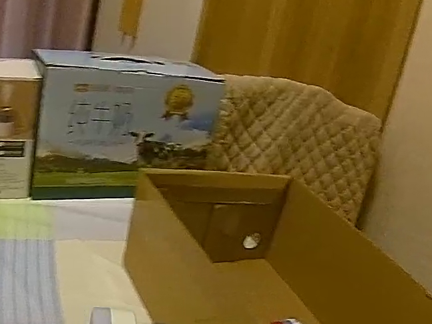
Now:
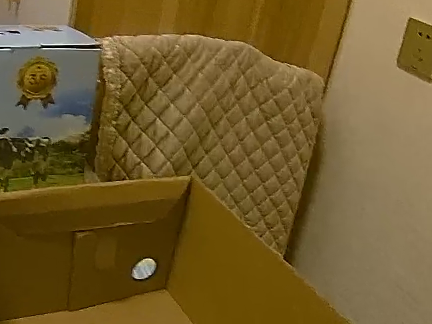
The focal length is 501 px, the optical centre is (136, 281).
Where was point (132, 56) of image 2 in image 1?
[239, 91]
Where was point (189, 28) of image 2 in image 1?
[280, 74]
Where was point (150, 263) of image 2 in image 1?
[256, 237]
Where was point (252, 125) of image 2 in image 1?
[323, 154]
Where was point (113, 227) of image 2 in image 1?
[238, 204]
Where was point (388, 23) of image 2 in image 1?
out of view
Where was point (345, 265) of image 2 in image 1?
hidden
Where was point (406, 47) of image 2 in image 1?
out of view
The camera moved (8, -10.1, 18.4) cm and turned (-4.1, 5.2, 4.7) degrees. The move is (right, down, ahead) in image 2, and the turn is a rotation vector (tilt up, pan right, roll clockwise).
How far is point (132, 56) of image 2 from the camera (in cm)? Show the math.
Match in image 1: (239, 91)
Lens distortion: too large to triangulate
Depth ~ 62.5 cm
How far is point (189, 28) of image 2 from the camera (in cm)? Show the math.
Match in image 1: (280, 74)
Lens distortion: too large to triangulate
Depth ~ 67.9 cm
